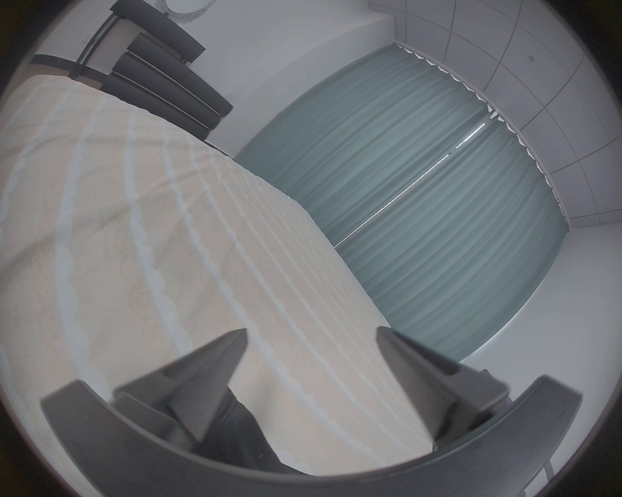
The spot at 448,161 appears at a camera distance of 4 feet.
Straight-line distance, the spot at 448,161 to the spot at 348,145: 3 feet.
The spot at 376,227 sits 5 feet from the camera.
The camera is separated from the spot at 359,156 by 5 feet.
